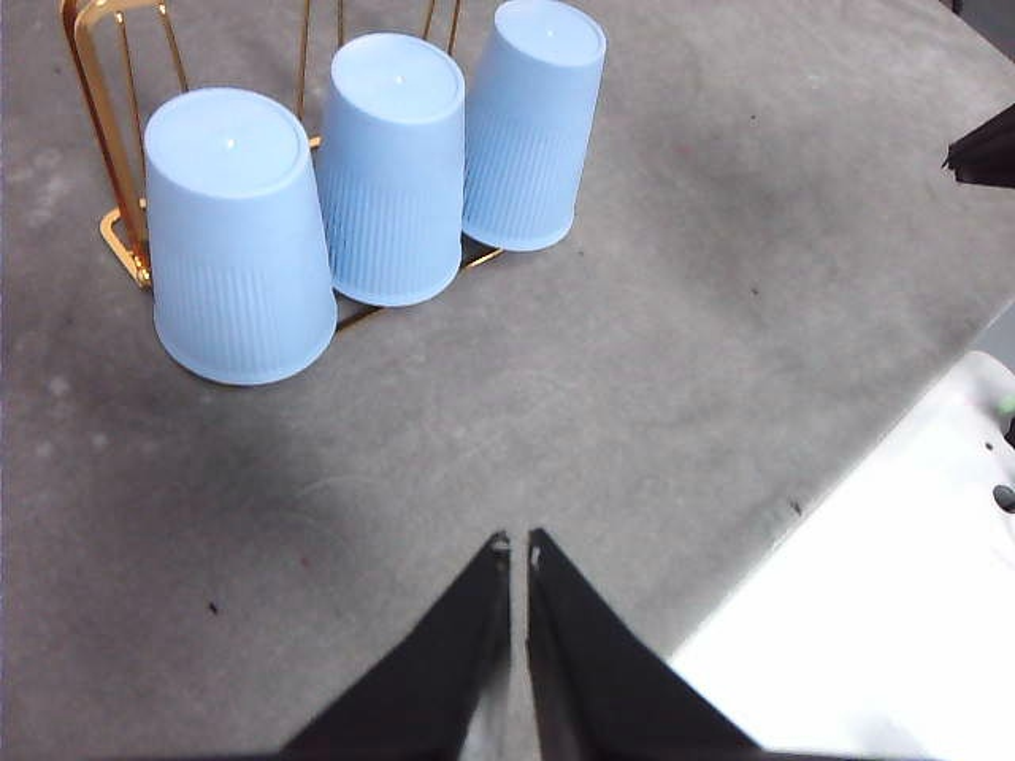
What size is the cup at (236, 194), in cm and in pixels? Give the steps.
Actual size: about 12.8 cm
Edges: (230, 90), (249, 384)
Size in the image = sqrt((249 - 230)^2 + (384 - 90)^2) = 295 px
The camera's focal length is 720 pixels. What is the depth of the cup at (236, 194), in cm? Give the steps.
Depth = focal length * actual size / size in the image = 720 * 12.8 / 295 = 31.2 cm
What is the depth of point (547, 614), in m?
0.093
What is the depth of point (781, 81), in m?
0.645
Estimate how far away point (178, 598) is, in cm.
32.4
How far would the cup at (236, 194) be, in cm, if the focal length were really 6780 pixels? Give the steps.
Depth = focal length * actual size / size in the image = 6780 * 12.8 / 295 = 294.2 cm
